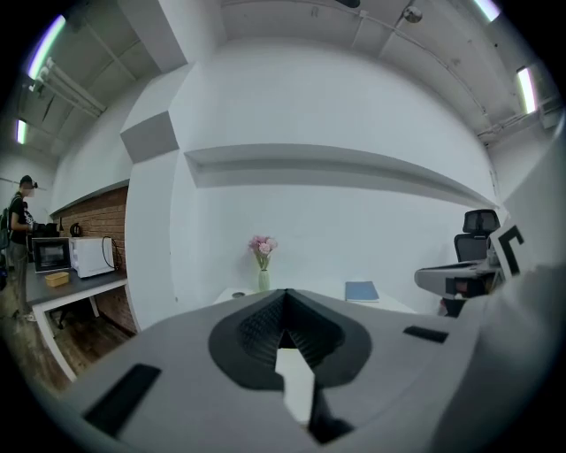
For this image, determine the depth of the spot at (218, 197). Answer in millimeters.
About 633 millimeters.
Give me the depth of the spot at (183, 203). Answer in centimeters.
About 53.4 centimeters.
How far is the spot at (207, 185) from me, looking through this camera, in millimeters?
About 633 millimeters.
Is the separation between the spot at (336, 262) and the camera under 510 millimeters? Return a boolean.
False
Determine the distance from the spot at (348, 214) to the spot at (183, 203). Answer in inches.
About 32.1 inches.
